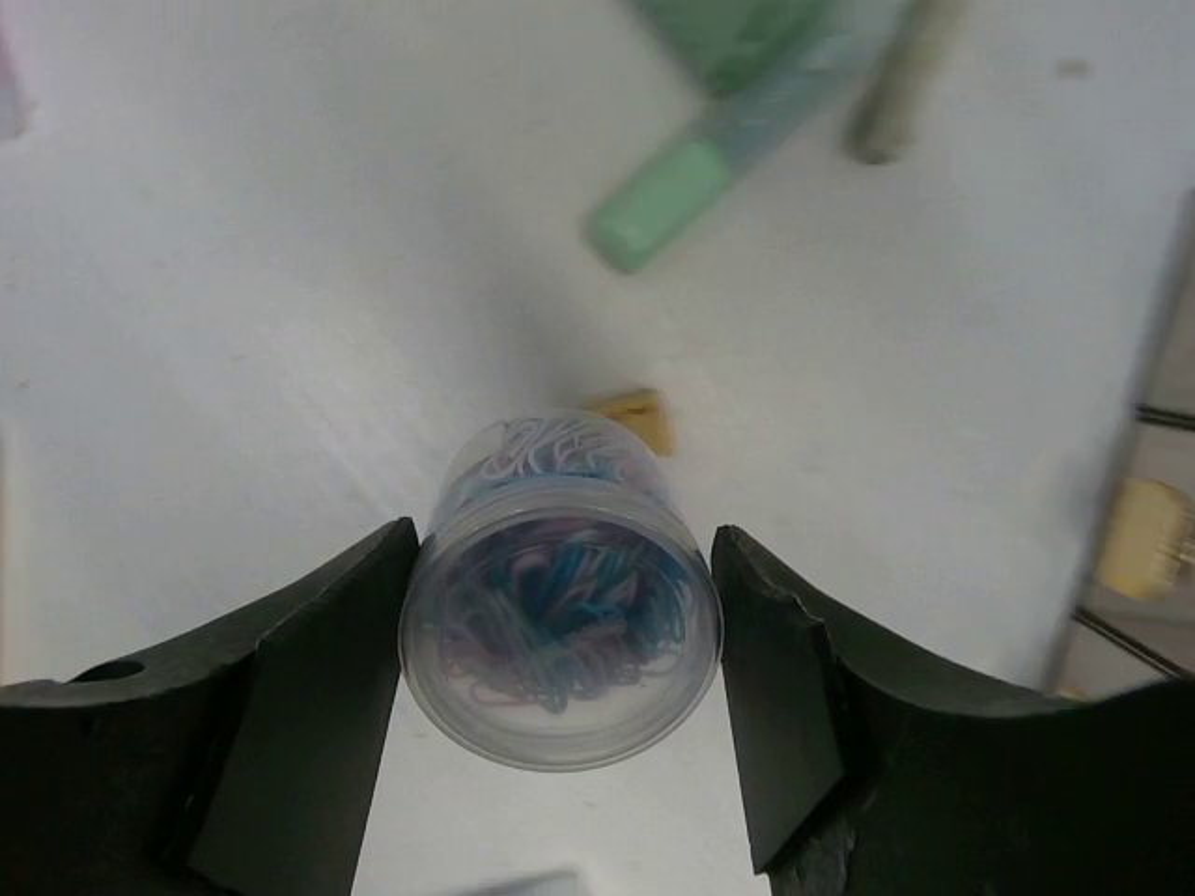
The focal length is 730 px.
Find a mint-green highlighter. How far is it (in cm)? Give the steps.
Position in the image: (686, 178)
Edge pixels: (728, 100), (772, 149)
Apparent size = √((772 - 728)² + (149 - 100)²) = 66 px
Physical size ≈ 2.1 cm
Distance = focal length × physical size / apparent size = 730 × 2.1 / 66 = 23.2 cm
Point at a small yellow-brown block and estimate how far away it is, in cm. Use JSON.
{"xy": [641, 409], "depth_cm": 24.8}
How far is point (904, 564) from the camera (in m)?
0.278
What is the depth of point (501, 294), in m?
0.248
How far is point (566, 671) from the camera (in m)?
0.134
